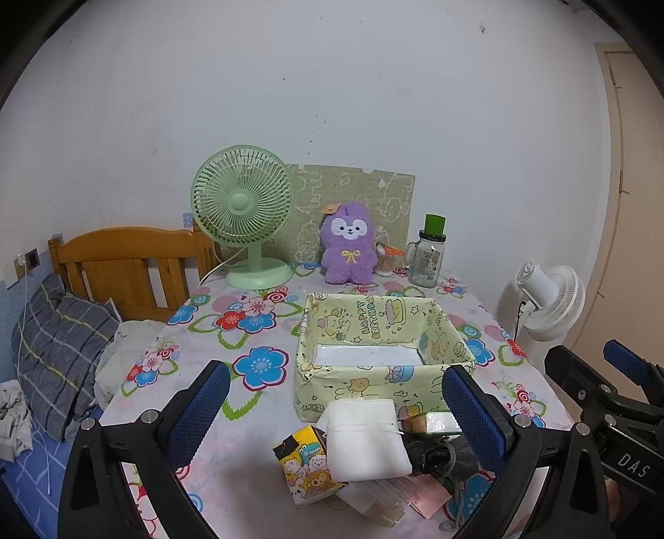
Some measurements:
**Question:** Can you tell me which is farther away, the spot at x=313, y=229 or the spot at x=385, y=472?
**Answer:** Depth comparison of the spot at x=313, y=229 and the spot at x=385, y=472: the farther is the spot at x=313, y=229.

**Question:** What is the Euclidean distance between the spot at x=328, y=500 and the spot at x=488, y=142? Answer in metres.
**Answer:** The Euclidean distance from the spot at x=328, y=500 to the spot at x=488, y=142 measures 0.92 m.

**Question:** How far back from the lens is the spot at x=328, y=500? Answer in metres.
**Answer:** The estimated depth of the spot at x=328, y=500 from the camera is 0.19 m.

